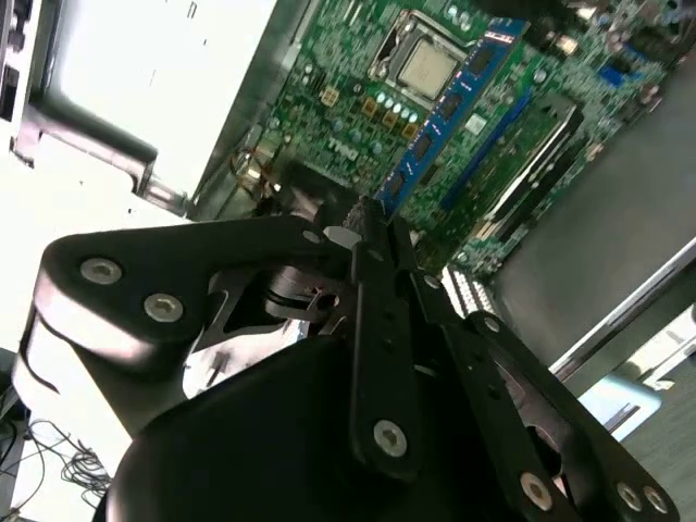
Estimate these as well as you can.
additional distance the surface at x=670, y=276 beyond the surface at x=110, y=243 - 149 millimeters
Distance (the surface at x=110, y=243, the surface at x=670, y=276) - 263 millimeters
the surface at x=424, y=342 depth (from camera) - 104 millimeters
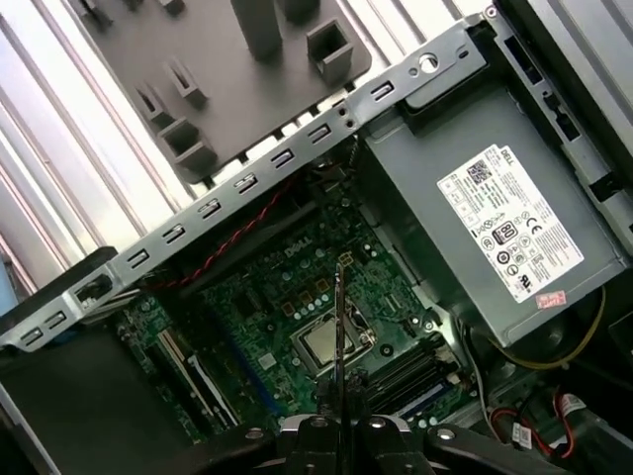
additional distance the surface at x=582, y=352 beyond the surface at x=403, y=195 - 137 millimeters
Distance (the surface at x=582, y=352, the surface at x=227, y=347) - 312 millimeters
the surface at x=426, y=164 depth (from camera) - 206 millimeters
